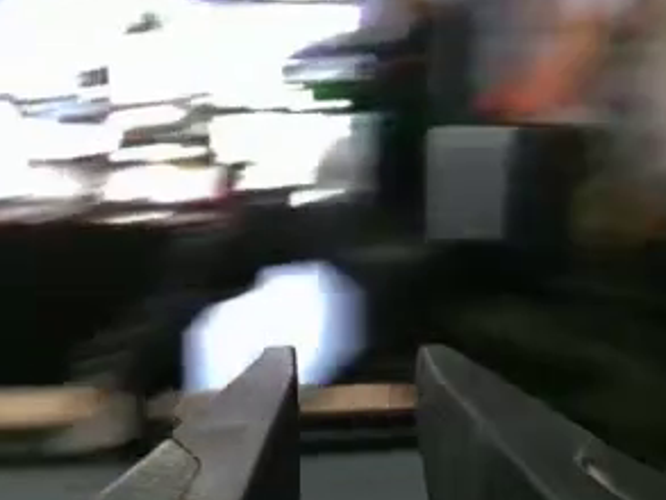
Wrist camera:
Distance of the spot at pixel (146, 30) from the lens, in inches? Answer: 148.6 in
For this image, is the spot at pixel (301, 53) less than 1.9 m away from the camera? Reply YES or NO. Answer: NO
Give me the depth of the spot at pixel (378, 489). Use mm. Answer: 826 mm
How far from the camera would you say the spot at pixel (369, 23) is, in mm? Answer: 3785 mm
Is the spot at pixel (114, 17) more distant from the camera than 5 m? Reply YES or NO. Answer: NO
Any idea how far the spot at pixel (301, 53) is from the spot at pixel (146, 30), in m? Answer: 0.813 m
